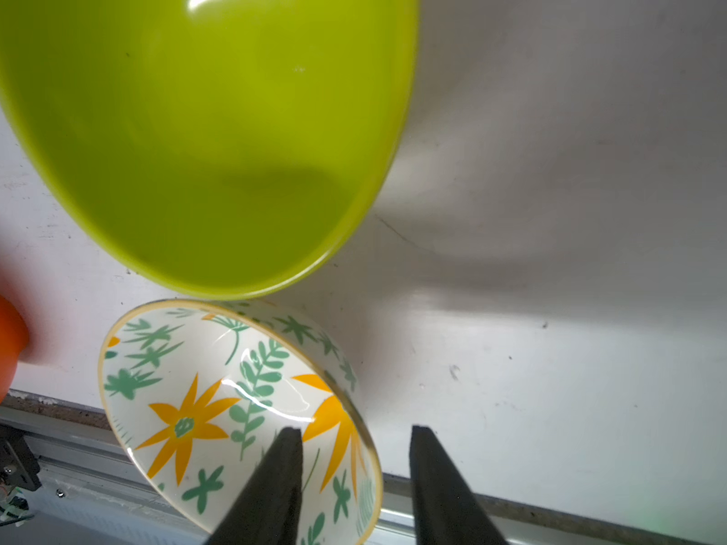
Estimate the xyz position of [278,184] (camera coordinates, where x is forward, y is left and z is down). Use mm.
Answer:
(105, 30, -29)

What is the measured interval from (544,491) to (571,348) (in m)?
0.078

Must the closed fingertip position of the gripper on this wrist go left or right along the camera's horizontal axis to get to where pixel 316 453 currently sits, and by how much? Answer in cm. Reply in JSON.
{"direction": "left", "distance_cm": 1.9}

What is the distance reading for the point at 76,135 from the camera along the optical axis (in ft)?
0.270

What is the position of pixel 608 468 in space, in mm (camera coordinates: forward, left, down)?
(141, -109, 82)

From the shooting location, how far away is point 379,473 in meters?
0.096

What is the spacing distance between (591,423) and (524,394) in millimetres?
29

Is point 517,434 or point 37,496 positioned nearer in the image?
point 517,434

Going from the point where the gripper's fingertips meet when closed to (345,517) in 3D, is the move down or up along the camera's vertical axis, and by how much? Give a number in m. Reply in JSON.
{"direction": "down", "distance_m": 0.038}

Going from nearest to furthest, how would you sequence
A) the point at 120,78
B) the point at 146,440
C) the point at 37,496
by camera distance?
the point at 120,78, the point at 146,440, the point at 37,496

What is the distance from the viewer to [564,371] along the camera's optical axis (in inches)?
5.10

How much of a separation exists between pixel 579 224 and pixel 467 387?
0.257 ft

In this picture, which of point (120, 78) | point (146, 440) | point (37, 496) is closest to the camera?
point (120, 78)

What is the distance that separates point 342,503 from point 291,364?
59 millimetres

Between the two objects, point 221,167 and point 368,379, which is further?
point 368,379

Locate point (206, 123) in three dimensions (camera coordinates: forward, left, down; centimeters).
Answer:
(10.4, 5.5, -4.8)

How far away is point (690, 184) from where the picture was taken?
9.7 centimetres

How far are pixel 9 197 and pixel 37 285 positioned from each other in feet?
0.177

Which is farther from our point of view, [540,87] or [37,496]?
[37,496]

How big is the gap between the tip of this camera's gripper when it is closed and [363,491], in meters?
0.031

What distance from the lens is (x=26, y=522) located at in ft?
1.099

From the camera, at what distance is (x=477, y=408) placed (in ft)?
0.479

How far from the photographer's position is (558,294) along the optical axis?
0.390 feet

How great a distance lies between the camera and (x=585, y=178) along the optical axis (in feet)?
0.339

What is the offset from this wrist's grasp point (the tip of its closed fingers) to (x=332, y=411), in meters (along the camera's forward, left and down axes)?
(0.049, 0.012, 0.011)

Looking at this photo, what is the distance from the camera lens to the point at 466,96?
10.2 cm

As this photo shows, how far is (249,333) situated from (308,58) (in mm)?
116
